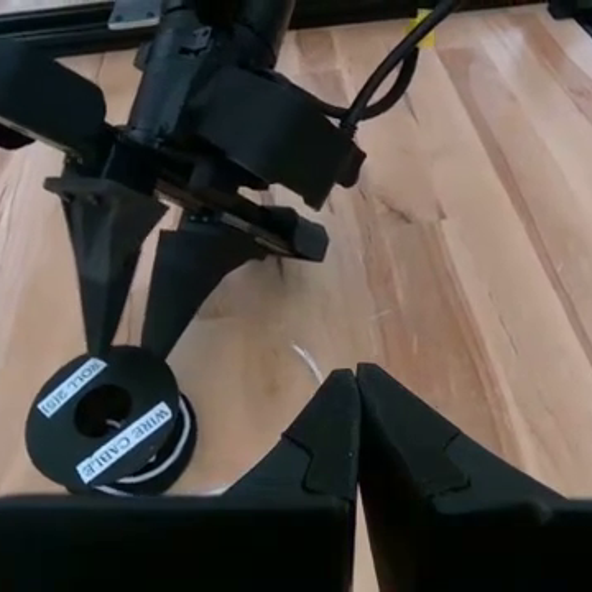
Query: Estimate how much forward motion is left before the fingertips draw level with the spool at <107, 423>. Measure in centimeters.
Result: 10.9
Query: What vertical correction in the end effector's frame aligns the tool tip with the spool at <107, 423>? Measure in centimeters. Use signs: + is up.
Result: -7.8
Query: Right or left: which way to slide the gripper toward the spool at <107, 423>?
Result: left
